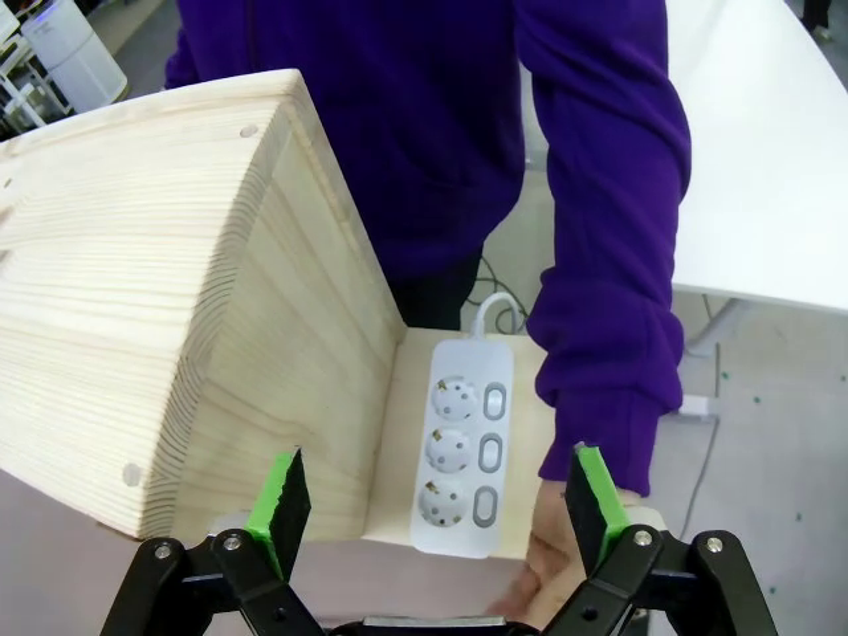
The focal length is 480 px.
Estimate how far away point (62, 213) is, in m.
0.181
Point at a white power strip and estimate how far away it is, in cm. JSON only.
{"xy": [457, 504], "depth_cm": 34.8}
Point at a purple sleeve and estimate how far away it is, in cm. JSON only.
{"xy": [607, 330], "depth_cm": 26.8}
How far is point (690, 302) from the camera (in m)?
1.385
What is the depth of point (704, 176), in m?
0.560
